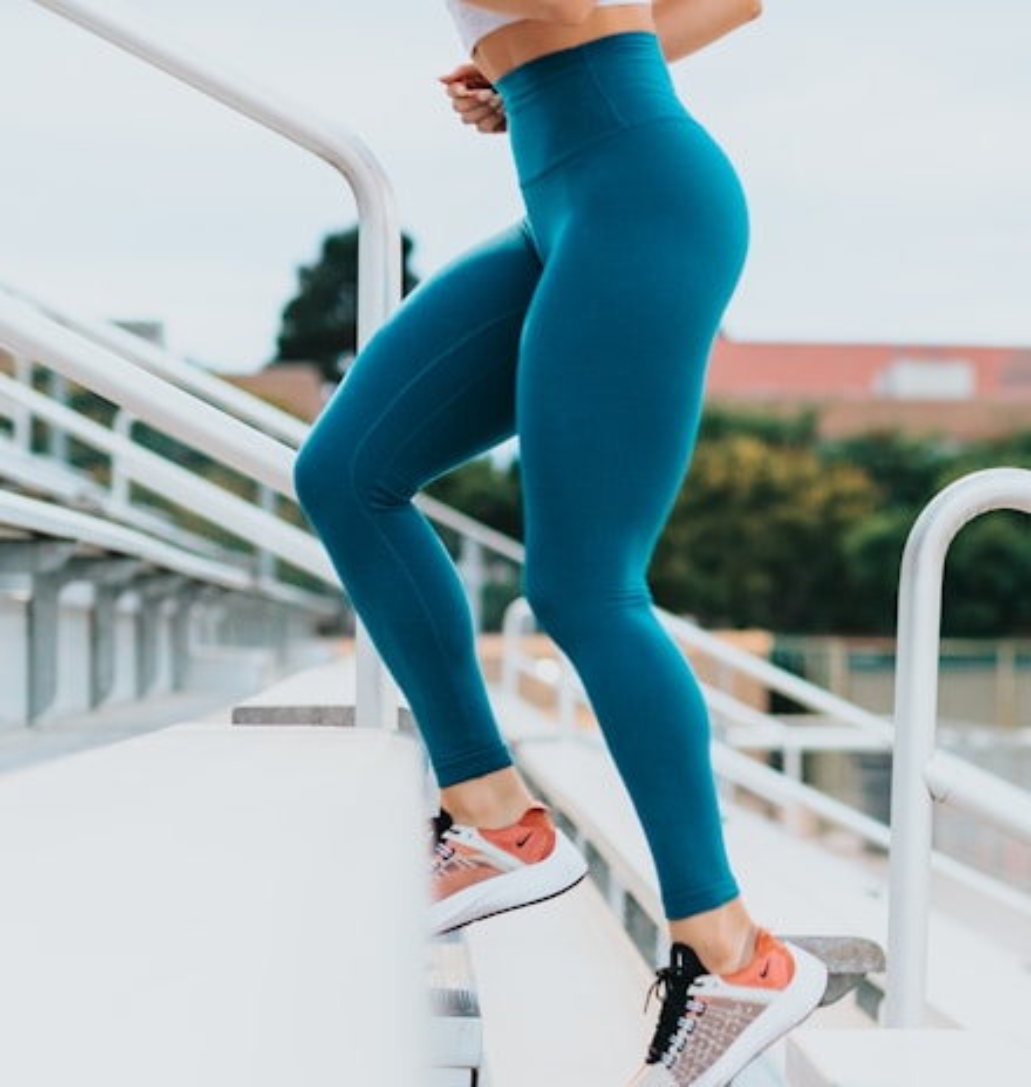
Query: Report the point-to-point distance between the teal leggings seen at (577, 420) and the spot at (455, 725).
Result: Approx. 0.39 metres.
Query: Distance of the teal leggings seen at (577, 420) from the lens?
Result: Approx. 2.89 metres.
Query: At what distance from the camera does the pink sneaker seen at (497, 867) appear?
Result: Approx. 3.07 metres.
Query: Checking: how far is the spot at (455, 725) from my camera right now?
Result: Approx. 3.09 metres.
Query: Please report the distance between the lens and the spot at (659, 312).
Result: Approx. 2.90 metres.
